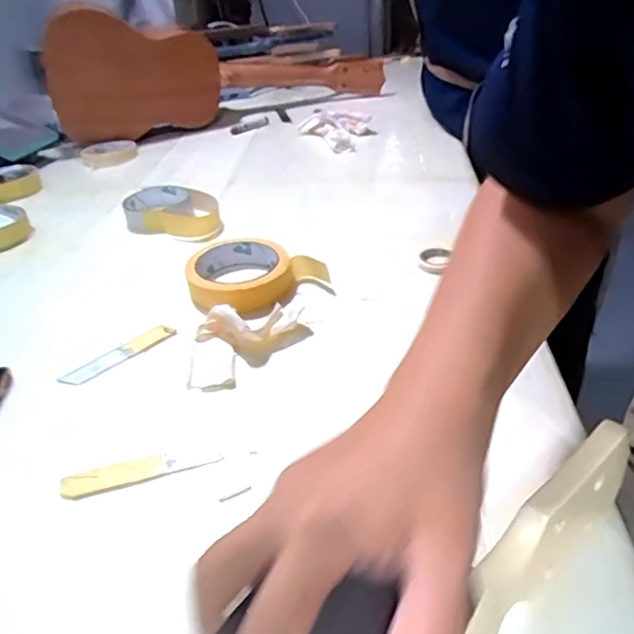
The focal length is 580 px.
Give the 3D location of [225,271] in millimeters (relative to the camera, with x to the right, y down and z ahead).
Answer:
(-93, -46, 589)

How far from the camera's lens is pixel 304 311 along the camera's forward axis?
1.665ft

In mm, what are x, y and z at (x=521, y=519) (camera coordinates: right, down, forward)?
(92, 91, 261)

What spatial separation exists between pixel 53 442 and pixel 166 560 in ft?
0.426

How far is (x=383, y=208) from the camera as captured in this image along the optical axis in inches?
27.70

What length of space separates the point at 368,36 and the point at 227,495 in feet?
4.552

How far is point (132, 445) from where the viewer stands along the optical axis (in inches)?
15.71

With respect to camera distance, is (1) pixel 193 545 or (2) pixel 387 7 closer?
(1) pixel 193 545

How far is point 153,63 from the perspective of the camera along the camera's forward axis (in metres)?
0.895

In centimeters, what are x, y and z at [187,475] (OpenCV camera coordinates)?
(-8.5, 10.4, 38.0)

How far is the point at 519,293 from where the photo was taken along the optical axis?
0.907ft

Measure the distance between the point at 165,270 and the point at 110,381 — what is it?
0.214m

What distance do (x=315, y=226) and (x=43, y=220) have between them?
34.6 cm

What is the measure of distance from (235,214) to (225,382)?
0.295 m

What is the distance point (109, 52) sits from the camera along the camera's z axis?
0.835 m

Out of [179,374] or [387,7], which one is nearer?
[179,374]

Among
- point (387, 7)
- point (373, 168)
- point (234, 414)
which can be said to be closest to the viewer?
point (234, 414)

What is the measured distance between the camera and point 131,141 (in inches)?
36.84

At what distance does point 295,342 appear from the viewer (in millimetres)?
490

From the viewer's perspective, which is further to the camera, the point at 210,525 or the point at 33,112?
the point at 33,112

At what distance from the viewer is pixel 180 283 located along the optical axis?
62.8 cm

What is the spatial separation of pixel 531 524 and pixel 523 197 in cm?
16.0

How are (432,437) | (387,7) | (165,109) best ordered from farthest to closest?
(387,7) > (165,109) > (432,437)
